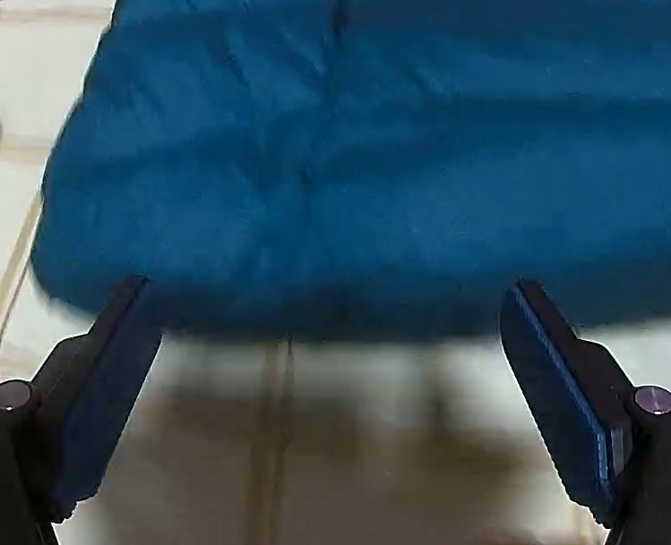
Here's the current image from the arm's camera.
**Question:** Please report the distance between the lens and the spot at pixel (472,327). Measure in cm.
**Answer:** The spot at pixel (472,327) sits 16.9 cm from the camera.

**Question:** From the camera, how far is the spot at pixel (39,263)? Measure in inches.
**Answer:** The spot at pixel (39,263) lies at roughly 6.3 in from the camera.

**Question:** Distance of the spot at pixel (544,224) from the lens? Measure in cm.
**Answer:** The estimated depth of the spot at pixel (544,224) from the camera is 14.8 cm.

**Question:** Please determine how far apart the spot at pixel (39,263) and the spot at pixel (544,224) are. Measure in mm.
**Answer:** The segment joining the spot at pixel (39,263) and the spot at pixel (544,224) has a length of 154 mm.

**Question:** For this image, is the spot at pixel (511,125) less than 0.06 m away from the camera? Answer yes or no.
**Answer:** no

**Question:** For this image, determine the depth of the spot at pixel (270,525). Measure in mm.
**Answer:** The spot at pixel (270,525) is at a depth of 162 mm.

